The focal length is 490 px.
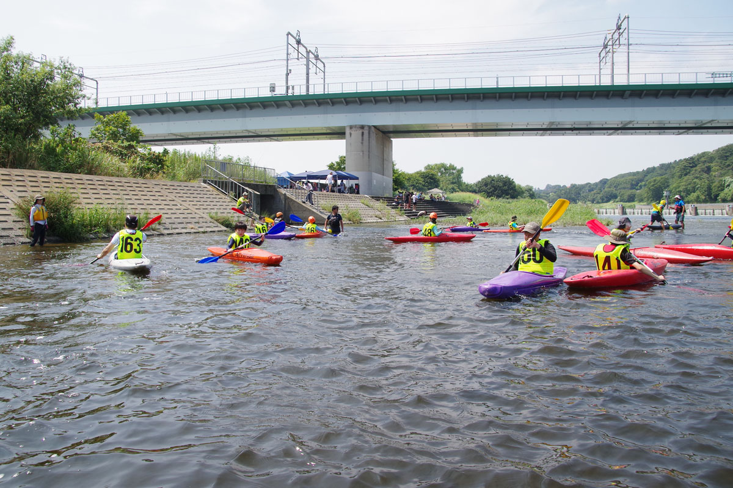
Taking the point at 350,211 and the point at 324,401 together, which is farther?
the point at 350,211

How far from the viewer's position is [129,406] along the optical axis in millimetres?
3439

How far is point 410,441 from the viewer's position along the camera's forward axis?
116 inches

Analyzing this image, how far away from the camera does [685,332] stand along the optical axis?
5.36m

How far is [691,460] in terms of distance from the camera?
2.76 metres

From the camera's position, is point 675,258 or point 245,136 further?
point 245,136

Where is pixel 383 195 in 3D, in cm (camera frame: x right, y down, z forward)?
(160, -462, 4634)

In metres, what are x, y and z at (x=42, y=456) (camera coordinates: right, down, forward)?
(-1.84, 1.21, 2.77)

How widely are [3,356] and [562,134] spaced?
44.6 m

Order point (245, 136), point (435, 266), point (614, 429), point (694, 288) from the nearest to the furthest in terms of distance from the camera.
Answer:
point (614, 429), point (694, 288), point (435, 266), point (245, 136)

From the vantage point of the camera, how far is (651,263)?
9.02 metres

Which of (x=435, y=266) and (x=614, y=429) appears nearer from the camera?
(x=614, y=429)

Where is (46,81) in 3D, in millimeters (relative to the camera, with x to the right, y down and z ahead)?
(-13325, -6784, 20281)

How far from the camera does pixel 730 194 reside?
77.1 meters

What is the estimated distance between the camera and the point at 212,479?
8.43ft

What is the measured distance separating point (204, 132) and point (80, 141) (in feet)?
75.5

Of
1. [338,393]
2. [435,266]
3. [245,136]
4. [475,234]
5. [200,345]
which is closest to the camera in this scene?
[338,393]

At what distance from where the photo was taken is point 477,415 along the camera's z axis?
10.9 feet

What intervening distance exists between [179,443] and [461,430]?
1741mm

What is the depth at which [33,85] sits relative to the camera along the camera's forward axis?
19.9 meters

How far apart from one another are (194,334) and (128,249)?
16.1 ft

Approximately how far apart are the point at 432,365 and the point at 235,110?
41933 millimetres

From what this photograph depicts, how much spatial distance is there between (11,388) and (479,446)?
11.3 feet
